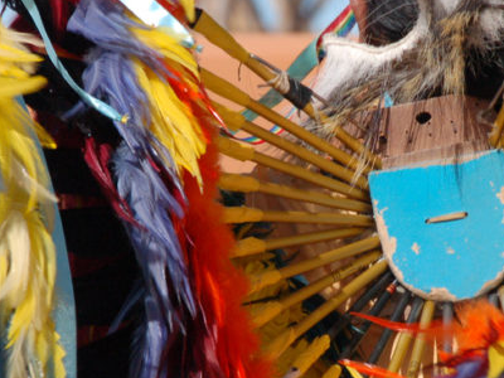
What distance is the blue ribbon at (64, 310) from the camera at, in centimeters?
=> 134.8 cm
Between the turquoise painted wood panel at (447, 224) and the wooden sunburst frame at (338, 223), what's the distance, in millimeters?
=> 102 mm
